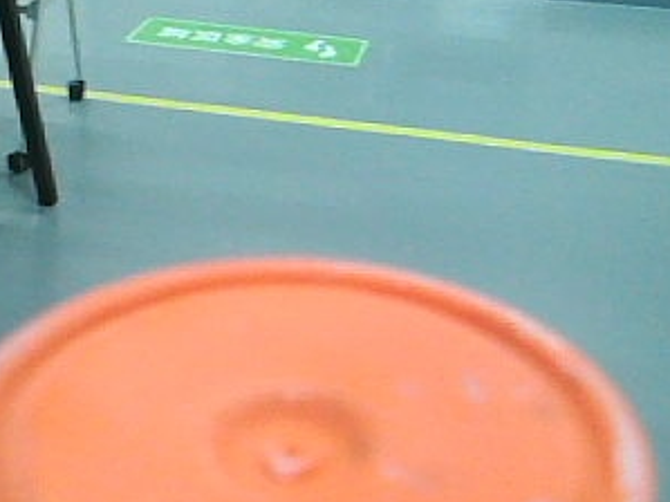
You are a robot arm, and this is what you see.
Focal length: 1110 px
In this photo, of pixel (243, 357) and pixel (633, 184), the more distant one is pixel (633, 184).
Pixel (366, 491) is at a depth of 0.08 m.
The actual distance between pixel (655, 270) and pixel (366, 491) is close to 2.44 m.
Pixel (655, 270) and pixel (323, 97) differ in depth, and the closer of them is pixel (655, 270).
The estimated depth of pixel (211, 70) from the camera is 3.31 m.
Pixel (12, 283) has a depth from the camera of 2.15 m.
